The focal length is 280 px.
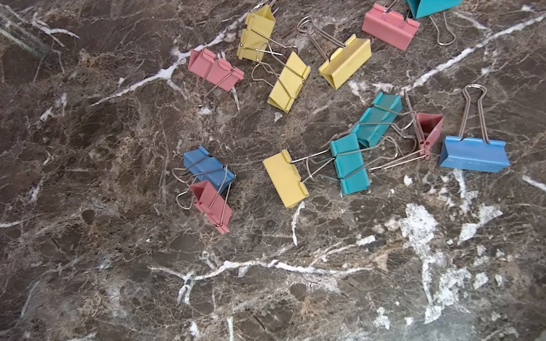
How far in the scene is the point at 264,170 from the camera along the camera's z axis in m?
0.30

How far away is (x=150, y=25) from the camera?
14.36 inches

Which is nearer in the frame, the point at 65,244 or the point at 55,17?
the point at 65,244

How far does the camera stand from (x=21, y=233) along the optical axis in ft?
1.11

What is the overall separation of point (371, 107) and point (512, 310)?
21.6cm

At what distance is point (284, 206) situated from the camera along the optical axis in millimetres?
289

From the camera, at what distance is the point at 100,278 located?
0.31 metres

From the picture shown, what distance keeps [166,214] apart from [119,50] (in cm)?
20.2

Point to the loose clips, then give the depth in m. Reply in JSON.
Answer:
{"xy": [349, 62], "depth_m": 0.295}

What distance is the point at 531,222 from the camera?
246 millimetres

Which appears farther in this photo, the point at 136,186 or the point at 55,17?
the point at 55,17

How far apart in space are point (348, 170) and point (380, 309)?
0.415ft

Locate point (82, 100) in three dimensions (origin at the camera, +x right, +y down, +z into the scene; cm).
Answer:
(-23.1, -7.7, 36.1)

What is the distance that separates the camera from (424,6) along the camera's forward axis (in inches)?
11.29

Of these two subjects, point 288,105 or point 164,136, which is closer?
point 288,105

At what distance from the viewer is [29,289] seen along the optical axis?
12.68 inches

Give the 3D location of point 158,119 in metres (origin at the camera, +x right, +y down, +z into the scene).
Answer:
(-0.131, -0.052, 0.336)

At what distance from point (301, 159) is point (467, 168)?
0.15m
